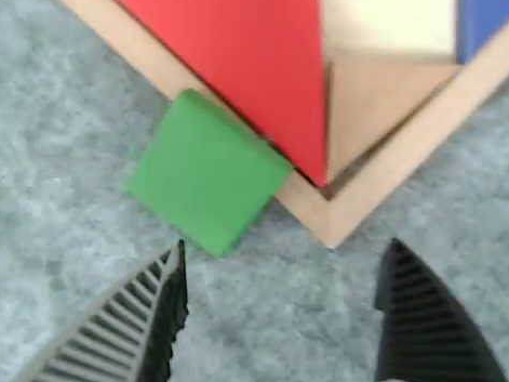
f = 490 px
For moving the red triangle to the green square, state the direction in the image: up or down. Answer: down
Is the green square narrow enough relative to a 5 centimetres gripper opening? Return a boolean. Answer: true
